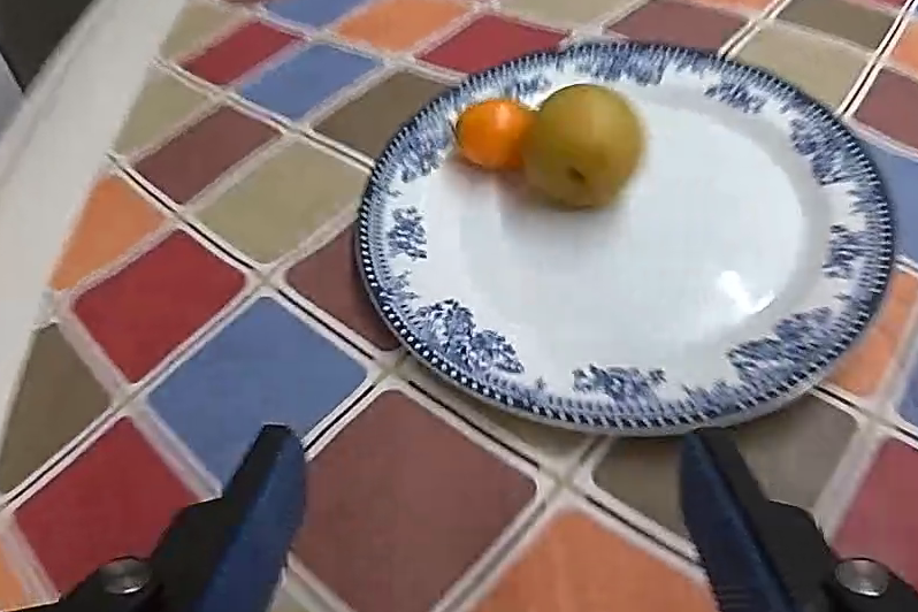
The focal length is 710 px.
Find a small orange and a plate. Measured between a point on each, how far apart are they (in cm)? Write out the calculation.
Small orange: pixel (490, 134), depth: about 29.0 cm
Plate: pixel (702, 299), depth: about 25.1 cm
Offset across the image: about 10.2 cm
Depth offset = 29.0 - 25.1 = 3.9 cm
Straight-line distance = sqrt(offset across the image^2 + depth offset^2) = sqrt(10.2^2 + 3.9^2) = 10.9 cm
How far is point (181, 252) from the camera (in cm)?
30.4
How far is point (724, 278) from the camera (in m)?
0.256
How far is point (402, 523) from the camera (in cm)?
20.8
